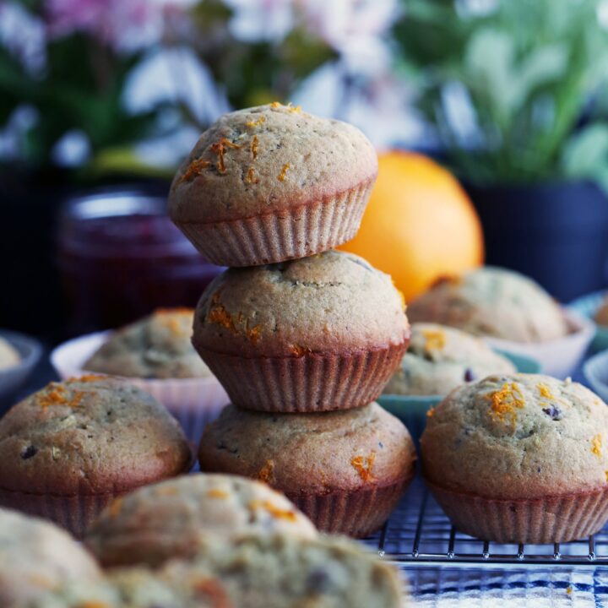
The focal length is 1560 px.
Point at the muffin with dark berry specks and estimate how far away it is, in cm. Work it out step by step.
Location: (189, 519)
Endpoints: (84, 538), (292, 504)
Size in the image = sqrt((292 - 84)**2 + (538 - 504)**2) = 211 px
Physical size ~ 5.5 cm
Depth = focal length * physical size / size in the image = 1560 * 5.5 / 211 = 40.7 cm
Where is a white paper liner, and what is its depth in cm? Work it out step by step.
Location: (167, 391)
Endpoints: (57, 347), (219, 411)
Size in the image = sqrt((219 - 57)**2 + (411 - 347)**2) = 174 px
Physical size ~ 6.8 cm
Depth = focal length * physical size / size in the image = 1560 * 6.8 / 174 = 61.0 cm
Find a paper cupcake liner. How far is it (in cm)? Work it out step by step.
Location: (306, 379)
Endpoints: (219, 381), (390, 376)
Size in the image = sqrt((390 - 219)**2 + (381 - 376)**2) = 171 px
Physical size ~ 5.6 cm
Depth = focal length * physical size / size in the image = 1560 * 5.6 / 171 = 51.1 cm
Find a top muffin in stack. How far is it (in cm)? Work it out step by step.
Location: (272, 187)
Endpoints: (169, 210), (377, 161)
Size in the image = sqrt((377 - 169)**2 + (210 - 161)**2) = 214 px
Physical size ~ 6.9 cm
Depth = focal length * physical size / size in the image = 1560 * 6.9 / 214 = 50.3 cm
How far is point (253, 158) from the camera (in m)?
0.499
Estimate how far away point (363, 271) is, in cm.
52.5
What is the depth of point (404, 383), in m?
0.589
